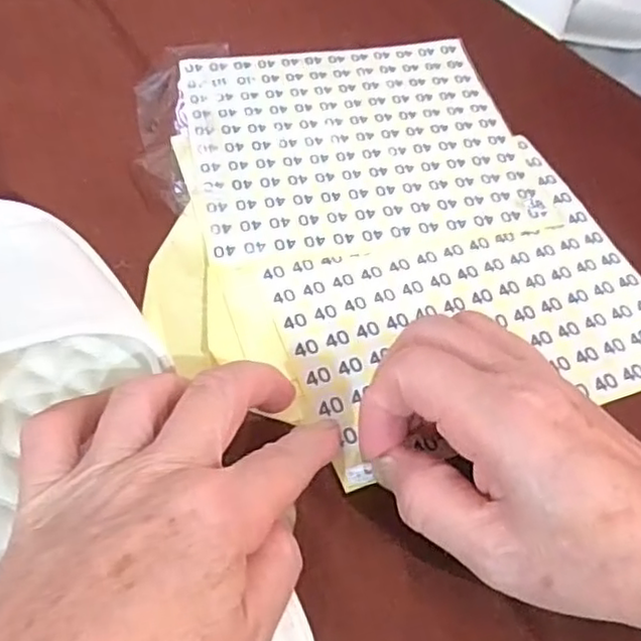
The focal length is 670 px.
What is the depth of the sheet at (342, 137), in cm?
35.9
